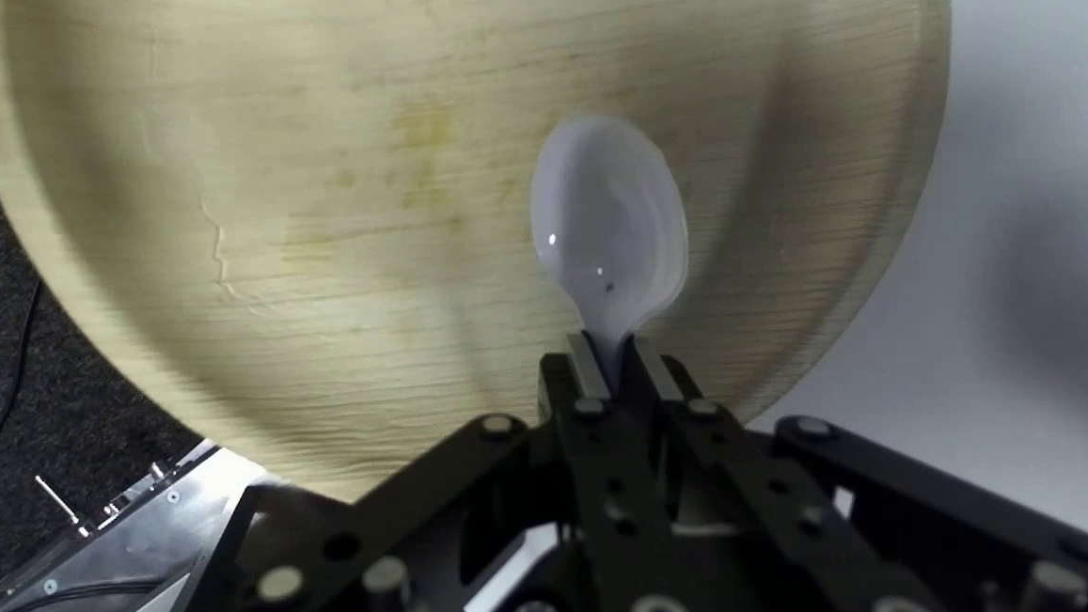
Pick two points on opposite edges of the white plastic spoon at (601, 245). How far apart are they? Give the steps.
Actual size ≈ 3.8 cm
Opposite edges: (552, 275), (681, 199)
Size in pixels = sqrt((681 - 552)^2 + (275 - 199)^2) = 150 px
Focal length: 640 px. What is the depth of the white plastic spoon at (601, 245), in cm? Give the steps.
Depth = focal length * actual size / size in pixels = 640 * 3.8 / 150 = 16.2 cm
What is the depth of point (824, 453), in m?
0.11
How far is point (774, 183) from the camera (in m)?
0.21
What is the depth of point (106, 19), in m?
0.15
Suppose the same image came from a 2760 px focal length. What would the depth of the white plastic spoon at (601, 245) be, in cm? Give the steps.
Depth = focal length * actual size / size in pixels = 2760 * 3.8 / 150 = 69.9 cm
